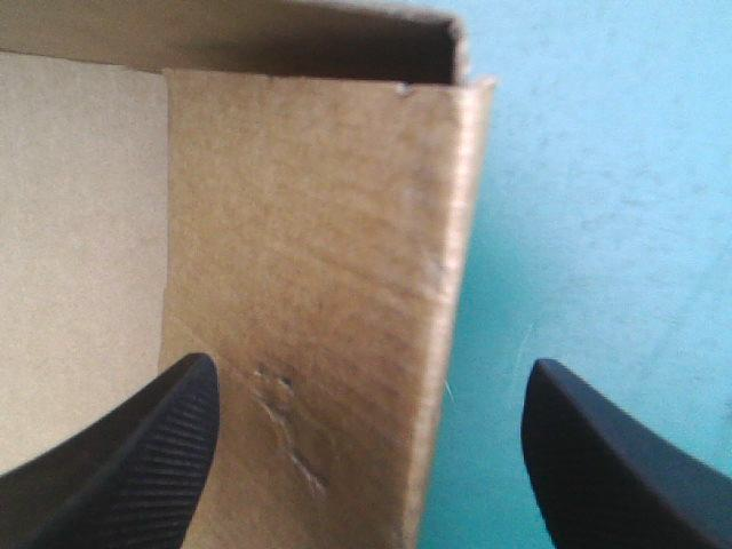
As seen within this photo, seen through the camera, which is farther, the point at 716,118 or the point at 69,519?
the point at 716,118

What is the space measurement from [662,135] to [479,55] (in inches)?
2.44

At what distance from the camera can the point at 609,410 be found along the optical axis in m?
0.096

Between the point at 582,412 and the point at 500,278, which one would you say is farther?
the point at 500,278

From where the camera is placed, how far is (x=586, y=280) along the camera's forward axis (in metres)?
0.188

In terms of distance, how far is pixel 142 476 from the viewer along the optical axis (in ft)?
0.281

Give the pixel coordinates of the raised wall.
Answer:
(320, 252)

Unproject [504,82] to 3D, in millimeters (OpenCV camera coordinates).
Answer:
(45, -52, 180)

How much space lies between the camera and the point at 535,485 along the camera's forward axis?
0.114 m

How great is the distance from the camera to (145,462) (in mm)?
87

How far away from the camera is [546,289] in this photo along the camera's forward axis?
0.621ft

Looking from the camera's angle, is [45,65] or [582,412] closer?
[582,412]

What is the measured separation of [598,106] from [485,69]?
0.122 feet

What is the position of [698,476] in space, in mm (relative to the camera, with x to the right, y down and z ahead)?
(45, 31, 77)

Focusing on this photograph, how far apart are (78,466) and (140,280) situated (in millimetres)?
136

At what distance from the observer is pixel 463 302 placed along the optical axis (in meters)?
0.193

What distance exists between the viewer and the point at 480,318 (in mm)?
194

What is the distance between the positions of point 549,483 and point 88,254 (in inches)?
6.77
